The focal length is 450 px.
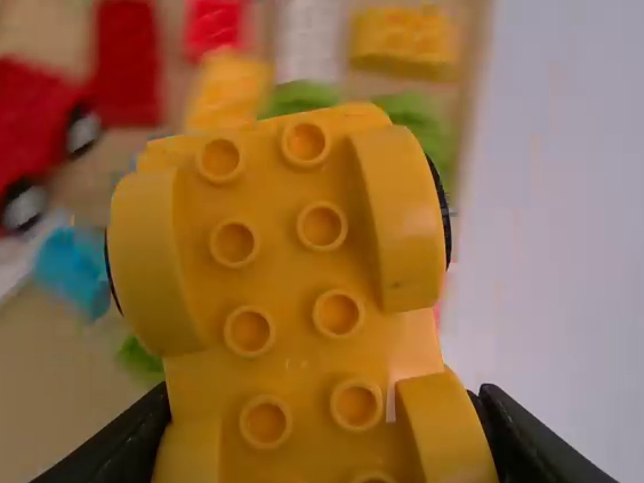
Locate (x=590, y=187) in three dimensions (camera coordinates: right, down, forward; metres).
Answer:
(0.155, -0.031, 0.256)

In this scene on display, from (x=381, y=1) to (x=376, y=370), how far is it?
0.246 metres

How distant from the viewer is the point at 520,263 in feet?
0.795

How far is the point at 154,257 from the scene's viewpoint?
7.3 cm

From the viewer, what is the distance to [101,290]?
0.641 feet

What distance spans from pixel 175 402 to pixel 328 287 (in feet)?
0.114

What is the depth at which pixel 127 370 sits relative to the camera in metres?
0.210

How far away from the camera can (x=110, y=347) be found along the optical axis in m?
0.212

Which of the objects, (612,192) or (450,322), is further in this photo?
(612,192)

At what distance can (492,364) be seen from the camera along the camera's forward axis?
0.755ft

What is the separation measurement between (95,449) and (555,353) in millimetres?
233

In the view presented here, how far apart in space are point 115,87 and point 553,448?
0.754 ft

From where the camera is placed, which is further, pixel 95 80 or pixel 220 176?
pixel 95 80

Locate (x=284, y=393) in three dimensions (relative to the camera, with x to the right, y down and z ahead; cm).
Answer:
(-0.7, 2.7, 7.9)

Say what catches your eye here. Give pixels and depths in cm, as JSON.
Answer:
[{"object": "red car", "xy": [3, 142], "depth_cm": 19.3}]

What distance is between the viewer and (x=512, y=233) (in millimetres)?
245

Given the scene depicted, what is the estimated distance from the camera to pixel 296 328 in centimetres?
8.0

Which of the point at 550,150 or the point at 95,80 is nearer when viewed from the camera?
the point at 95,80
